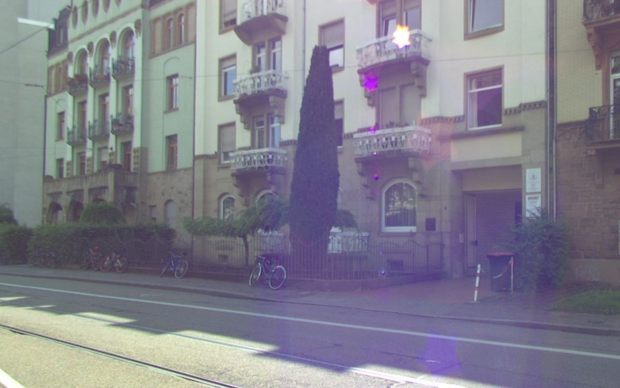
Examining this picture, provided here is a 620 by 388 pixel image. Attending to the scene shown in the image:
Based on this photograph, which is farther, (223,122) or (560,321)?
(223,122)

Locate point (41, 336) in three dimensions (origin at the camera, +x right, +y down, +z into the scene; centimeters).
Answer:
(-415, 217, 891)

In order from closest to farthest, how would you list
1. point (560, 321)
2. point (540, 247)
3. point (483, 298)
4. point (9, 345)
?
1. point (9, 345)
2. point (560, 321)
3. point (483, 298)
4. point (540, 247)

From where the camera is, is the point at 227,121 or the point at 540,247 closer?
the point at 540,247

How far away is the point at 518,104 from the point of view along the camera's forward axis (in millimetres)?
17917

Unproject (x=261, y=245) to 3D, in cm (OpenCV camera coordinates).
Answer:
(-193, 207, 2269)

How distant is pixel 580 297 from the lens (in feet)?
38.9

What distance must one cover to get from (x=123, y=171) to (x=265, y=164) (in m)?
12.3

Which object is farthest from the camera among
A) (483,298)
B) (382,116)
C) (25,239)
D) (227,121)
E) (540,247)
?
(25,239)

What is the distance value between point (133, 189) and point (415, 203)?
63.8ft

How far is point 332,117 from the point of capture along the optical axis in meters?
17.4

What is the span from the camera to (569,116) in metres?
16.7

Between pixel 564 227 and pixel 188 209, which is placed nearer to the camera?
pixel 564 227

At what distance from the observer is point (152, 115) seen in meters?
34.3

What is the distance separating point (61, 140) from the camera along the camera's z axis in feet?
145

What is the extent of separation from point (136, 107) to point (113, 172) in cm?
427

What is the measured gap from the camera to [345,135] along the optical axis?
76.2 ft

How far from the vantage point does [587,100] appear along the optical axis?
1627 centimetres

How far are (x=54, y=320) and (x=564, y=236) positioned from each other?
1349cm

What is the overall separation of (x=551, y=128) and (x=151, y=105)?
2466cm

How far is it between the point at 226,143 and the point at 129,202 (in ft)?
26.5

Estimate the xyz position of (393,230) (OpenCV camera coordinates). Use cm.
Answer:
(329, 140, 2110)

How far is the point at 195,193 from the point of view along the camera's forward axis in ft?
99.7
